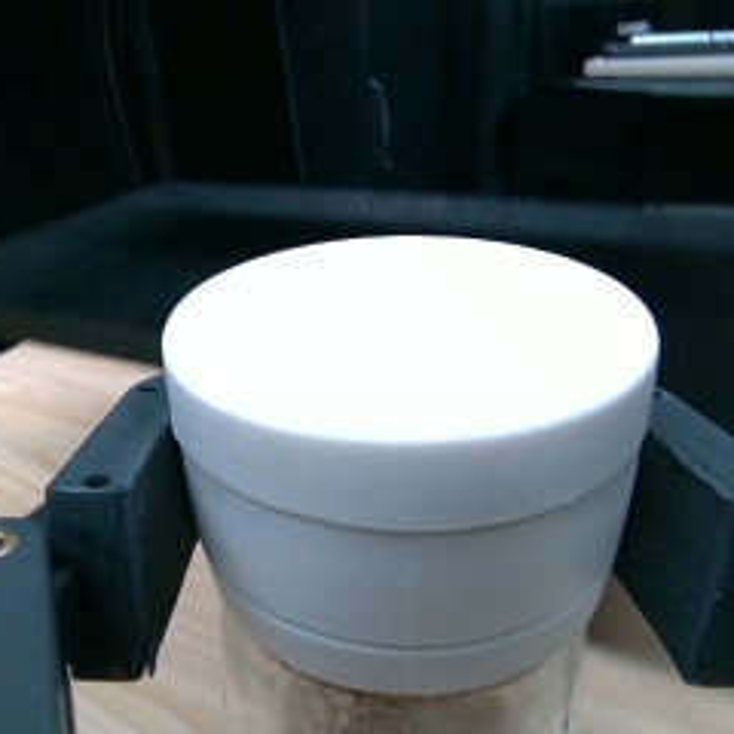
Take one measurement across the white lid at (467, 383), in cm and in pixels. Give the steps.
Actual size ≈ 5.0 cm
Opposite edges: (169, 383), (649, 383)
Size in pixels = 649 - 169 = 480 px
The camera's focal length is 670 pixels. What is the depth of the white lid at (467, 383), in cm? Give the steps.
Distance from the camera = focal length × actual size / size in pixels = 670 × 5.0 / 480 = 7.0 cm
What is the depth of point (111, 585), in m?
0.07
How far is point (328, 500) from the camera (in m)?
0.06
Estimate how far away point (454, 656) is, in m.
0.07
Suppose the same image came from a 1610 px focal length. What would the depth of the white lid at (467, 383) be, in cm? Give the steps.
Distance from the camera = focal length × actual size / size in pixels = 1610 × 5.0 / 480 = 16.8 cm
